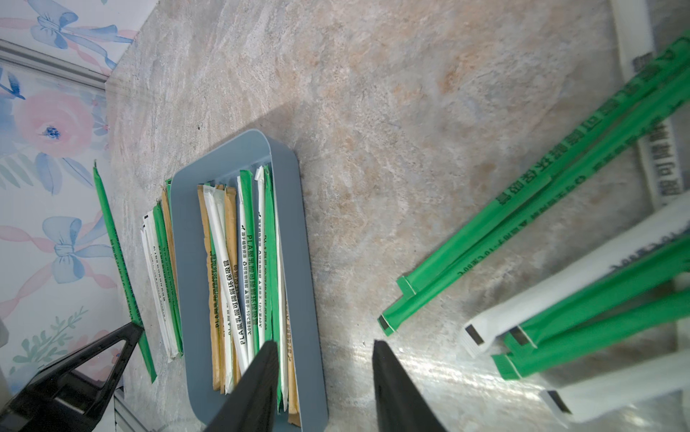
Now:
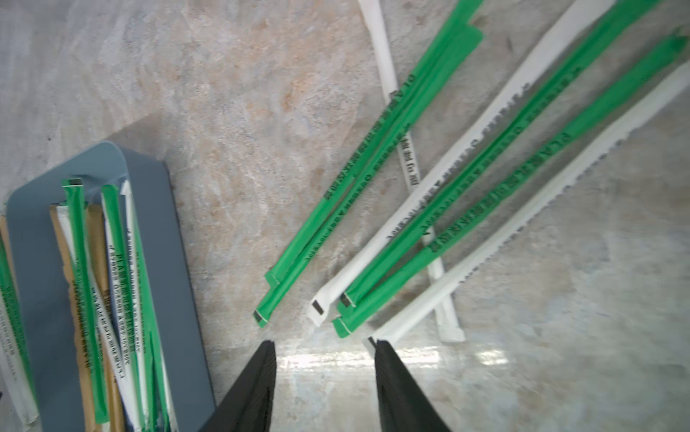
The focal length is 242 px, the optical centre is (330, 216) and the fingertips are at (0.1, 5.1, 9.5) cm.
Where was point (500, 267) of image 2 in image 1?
out of view
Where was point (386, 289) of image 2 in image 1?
[594, 336]
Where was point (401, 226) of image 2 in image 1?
[640, 254]
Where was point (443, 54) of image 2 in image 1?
out of view
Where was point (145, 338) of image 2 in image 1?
[267, 316]
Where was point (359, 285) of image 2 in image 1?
[545, 321]
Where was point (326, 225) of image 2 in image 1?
[497, 237]
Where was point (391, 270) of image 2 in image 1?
[608, 313]
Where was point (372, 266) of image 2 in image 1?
[572, 300]
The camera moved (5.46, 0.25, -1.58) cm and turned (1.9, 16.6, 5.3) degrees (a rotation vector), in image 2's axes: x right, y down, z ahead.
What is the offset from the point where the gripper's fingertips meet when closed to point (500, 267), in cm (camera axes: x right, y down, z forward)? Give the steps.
In image 1: out of view, so can't triangulate
Depth ≈ 14.9 cm
Right of the camera ≈ 10.5 cm
Down from the camera ≈ 2.9 cm
From the fingertips = (right, down, depth) - fingertips = (10.5, 2.9, 14.9) - (0.1, 5.1, 9.5) = (10.4, -2.2, 5.4) cm
If I closed now, would that point be between the fingertips? no
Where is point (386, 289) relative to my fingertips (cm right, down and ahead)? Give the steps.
In image 1: (594, 336)
Lens distortion: small
With the camera's turn undone = (594, 336) rotated by (-1.9, -16.6, -5.3) degrees = (484, 301)
Disparity in x = 484 - 386 = 98 px
Pixels from centre = 484 - 330 = 154 px
Depth = (focal length · move right - pixels from centre · move ahead) / disparity = (242 · 5.46 - 154 · (-1.58)) / 98 = (1321.32 - (-243.32)) / 98 = 1564.64 / 98 = 16.0 cm
Right of the camera ≈ 3.7 cm
Down from the camera ≈ 4.5 cm
From the fingertips = (right, down, depth) - fingertips = (3.7, 4.5, 16.0) - (0.1, 5.1, 9.5) = (3.6, -0.6, 6.5) cm
If I closed now, would that point be between the fingertips? no
